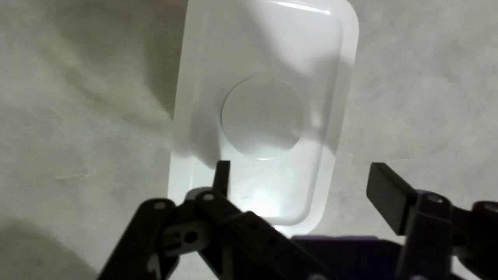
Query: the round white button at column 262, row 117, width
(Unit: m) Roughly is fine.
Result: I'd estimate 0.05 m.
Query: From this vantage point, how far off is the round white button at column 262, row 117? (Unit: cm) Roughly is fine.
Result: That's 18 cm.
